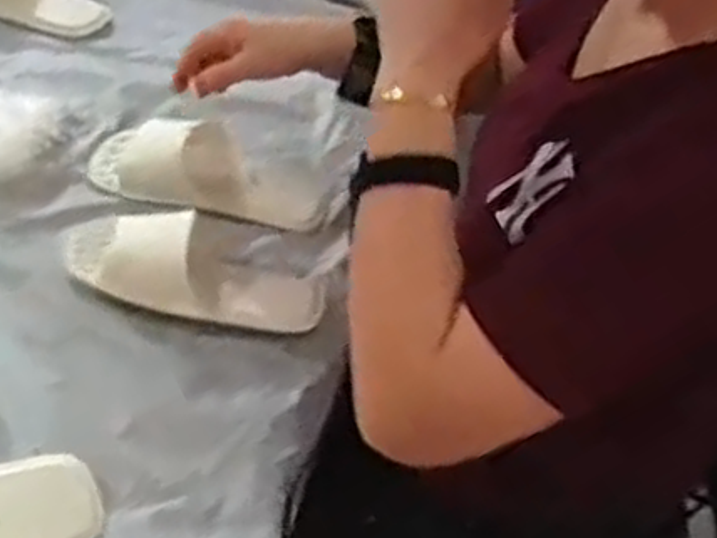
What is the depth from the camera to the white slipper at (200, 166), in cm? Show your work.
Opposite edges: (100, 145), (344, 194)
Physical span across the view ≈ 23.5 cm
Apparent span = √((344 − 100)² + (194 − 145)²) = 249 px
Focal length ≈ 1150 px
Distance = focal length × physical span ÷ apparent span = 1150 × 23.5 ÷ 249 = 108.5 cm
